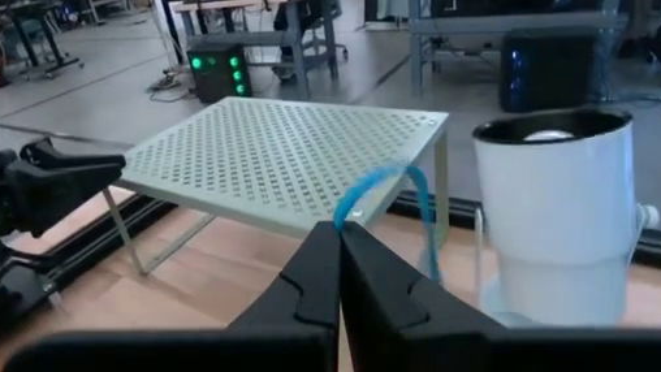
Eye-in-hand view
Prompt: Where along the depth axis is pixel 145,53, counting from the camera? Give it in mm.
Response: It's 4956 millimetres away.

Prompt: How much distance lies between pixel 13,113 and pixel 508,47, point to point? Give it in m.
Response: It comes to 4.334 metres.

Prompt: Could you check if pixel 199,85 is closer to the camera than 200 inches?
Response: Yes

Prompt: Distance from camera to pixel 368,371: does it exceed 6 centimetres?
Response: Yes

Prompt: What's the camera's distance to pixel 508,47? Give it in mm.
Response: Roughly 2653 millimetres from the viewpoint.

